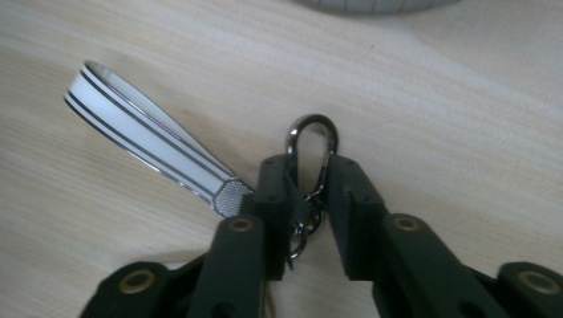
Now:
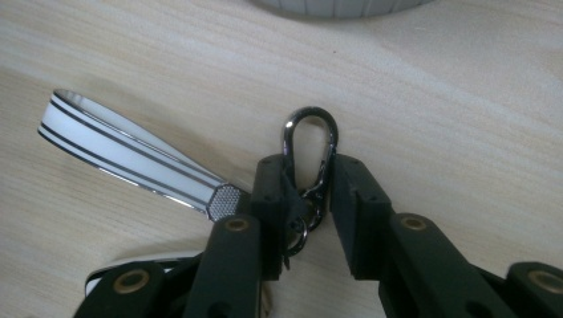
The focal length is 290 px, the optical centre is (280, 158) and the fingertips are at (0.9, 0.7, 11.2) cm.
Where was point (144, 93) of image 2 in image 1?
[179, 86]
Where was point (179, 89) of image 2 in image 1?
[215, 82]
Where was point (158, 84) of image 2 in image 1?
[194, 77]
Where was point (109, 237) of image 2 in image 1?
[142, 228]
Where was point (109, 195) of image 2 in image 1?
[143, 186]
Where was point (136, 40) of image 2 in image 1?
[173, 34]
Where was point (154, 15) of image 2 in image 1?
[193, 9]
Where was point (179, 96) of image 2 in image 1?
[215, 89]
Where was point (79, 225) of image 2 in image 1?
[113, 215]
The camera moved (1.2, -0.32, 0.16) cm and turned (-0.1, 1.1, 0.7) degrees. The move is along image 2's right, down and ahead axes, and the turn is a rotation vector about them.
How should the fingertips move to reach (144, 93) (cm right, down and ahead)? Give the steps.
Same point in image 1: (179, 86)
Lens distortion: small
Without the rotation = (179, 86) rotated by (0.1, -1.1, -0.7) degrees = (172, 86)
Shift in x = 172 - 144 = 28 px
Pixels from centre = 172 - 280 = -108 px
Depth = (focal length * move right - pixels from centre * move ahead) / shift = (290 * 1.2 - (-108) * 0.16) / 28 = (348 - (-17.28)) / 28 = 365.28 / 28 = 13.0 cm
Right of the camera = (x - centre x) * depth / focal length = (144 - 280) * 13.0 / 290 = -6.1 cm
Down from the camera = (y - centre y) * depth / focal length = (93 - 158) * 13.0 / 290 = -2.9 cm
Offset = (right, down, depth) - fingertips = (-6.1, -2.9, 13.0) - (0.9, 0.7, 11.2) = (-7.0, -3.6, 1.8) cm
Between the fingers? no
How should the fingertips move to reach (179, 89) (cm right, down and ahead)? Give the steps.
Same point in image 1: (215, 82)
Lens distortion: small
Without the rotation = (215, 82) rotated by (0.1, -1.1, -0.7) degrees = (208, 82)
Shift in x = 208 - 179 = 29 px
Pixels from centre = 208 - 280 = -72 px
Depth = (focal length * move right - pixels from centre * move ahead) / shift = (290 * 1.2 - (-72) * 0.16) / 29 = (348 - (-11.52)) / 29 = 359.52 / 29 = 12.4 cm
Right of the camera = (x - centre x) * depth / focal length = (179 - 280) * 12.4 / 290 = -4.3 cm
Down from the camera = (y - centre y) * depth / focal length = (89 - 158) * 12.4 / 290 = -3.0 cm
Offset = (right, down, depth) - fingertips = (-4.3, -3.0, 12.4) - (0.9, 0.7, 11.2) = (-5.2, -3.7, 1.2) cm
Between the fingers? no
